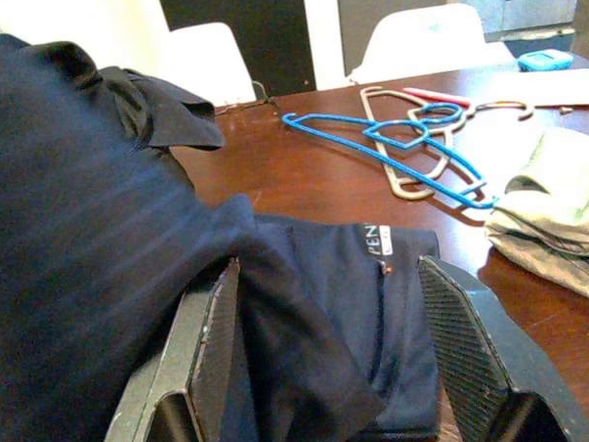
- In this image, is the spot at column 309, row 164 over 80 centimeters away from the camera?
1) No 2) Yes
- 1) No
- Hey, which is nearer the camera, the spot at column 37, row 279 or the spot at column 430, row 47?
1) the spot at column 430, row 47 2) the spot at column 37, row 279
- 2) the spot at column 37, row 279
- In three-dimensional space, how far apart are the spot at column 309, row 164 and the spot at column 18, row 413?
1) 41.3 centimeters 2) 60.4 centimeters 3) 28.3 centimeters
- 1) 41.3 centimeters
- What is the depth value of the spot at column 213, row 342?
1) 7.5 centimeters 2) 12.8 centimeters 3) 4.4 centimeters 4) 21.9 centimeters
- 1) 7.5 centimeters
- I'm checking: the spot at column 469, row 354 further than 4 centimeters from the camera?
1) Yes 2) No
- 1) Yes
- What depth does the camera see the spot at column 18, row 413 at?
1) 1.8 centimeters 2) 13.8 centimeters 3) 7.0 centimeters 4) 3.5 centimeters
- 3) 7.0 centimeters
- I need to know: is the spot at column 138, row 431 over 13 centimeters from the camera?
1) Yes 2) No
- 2) No
